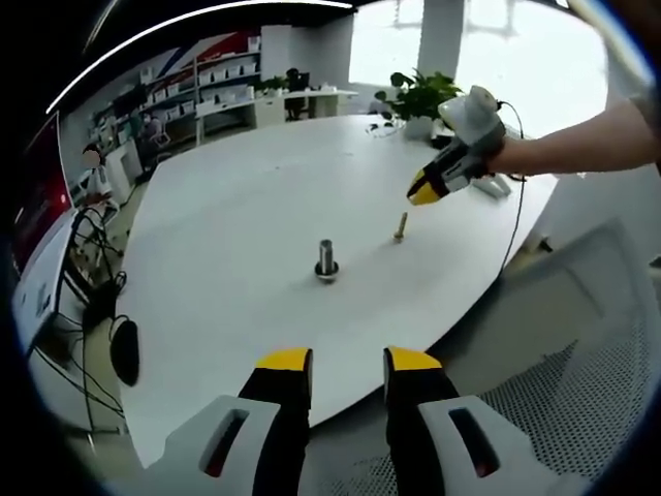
The range from the camera to point (363,379) is 230 millimetres.
Along the camera's viewing axis, point (329,91) is 2760 millimetres out.
The distance between the lens and point (518,358) is 229 millimetres.
The picture puts point (416,245) at a depth of 395 millimetres.
Point (493,149) is at a depth of 220 millimetres.
Judging by eye, point (258,331) is 266 millimetres from the camera.
